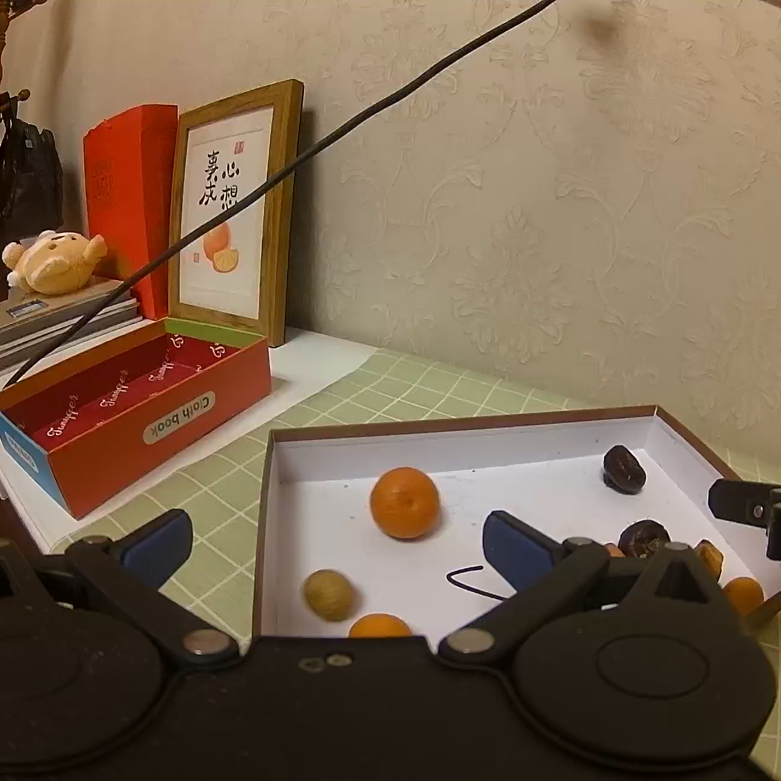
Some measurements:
Weighing the orange fruit at pixel <405, 505> against the tan round fruit at pixel <328, 592> for camera distance, the nearer is the tan round fruit.
The width of the orange fruit at pixel <405, 505> is 42 mm.
